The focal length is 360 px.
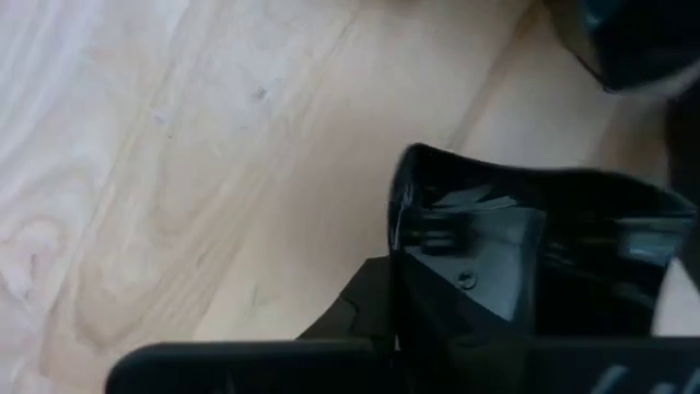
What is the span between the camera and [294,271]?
0.13 meters

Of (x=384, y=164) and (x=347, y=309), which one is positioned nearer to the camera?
(x=347, y=309)

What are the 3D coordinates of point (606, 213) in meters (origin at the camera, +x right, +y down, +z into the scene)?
(0.083, 0.004, 0.115)

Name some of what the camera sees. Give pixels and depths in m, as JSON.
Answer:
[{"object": "glossy black dish", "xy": [525, 236], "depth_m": 0.117}]

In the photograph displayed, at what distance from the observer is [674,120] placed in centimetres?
12.7

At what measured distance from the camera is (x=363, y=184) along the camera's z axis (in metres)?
0.12

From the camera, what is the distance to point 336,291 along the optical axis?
130 millimetres

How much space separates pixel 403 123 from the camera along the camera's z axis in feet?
0.40

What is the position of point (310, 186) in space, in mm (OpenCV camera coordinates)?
(-15, -5, 123)

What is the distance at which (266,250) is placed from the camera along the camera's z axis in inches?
4.94

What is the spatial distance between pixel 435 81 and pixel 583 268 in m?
0.08

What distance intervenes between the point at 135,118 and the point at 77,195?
1.29 inches

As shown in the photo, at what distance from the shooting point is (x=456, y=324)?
6.2 centimetres

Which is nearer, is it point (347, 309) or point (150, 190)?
point (347, 309)

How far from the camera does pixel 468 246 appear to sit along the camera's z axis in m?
0.12

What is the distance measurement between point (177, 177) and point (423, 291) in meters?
0.09

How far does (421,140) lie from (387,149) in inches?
0.48
